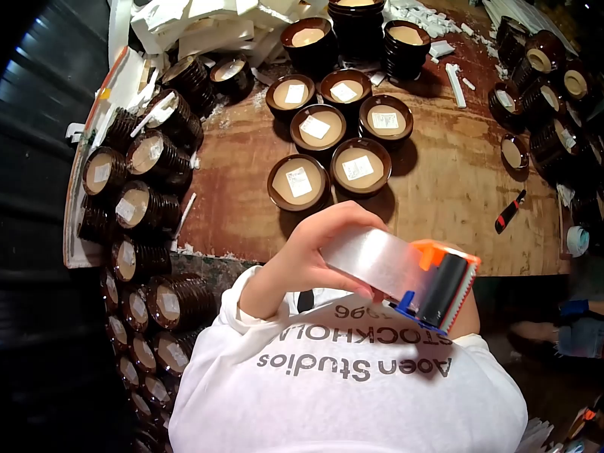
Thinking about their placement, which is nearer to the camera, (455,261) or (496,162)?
(455,261)

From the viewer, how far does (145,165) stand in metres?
0.542

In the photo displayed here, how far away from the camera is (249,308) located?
0.267 metres

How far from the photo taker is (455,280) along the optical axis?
13.1 cm

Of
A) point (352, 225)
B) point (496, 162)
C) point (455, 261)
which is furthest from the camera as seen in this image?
point (496, 162)

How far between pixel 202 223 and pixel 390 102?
2.236ft

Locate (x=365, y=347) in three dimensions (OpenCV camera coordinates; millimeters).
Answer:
(65, 128, 215)

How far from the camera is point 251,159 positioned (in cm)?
72.1

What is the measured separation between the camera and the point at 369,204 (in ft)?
2.082

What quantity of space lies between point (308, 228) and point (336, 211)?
2.8cm

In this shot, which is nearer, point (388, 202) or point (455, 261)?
point (455, 261)

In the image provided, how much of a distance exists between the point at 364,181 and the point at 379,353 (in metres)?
0.438

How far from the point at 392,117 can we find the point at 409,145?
124 mm

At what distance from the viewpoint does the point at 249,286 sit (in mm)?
261

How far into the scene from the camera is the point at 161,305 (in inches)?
21.19

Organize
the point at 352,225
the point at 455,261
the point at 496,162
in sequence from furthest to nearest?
the point at 496,162, the point at 352,225, the point at 455,261

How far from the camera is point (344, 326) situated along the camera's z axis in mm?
250

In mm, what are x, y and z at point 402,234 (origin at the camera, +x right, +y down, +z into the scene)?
(283, 22, 616)

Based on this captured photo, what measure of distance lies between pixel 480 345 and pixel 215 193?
80.3 centimetres

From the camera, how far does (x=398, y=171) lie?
629mm

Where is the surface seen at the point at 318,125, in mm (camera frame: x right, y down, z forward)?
(42, -277, 592)

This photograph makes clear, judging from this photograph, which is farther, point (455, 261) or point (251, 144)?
point (251, 144)

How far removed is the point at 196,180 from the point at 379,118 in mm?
627
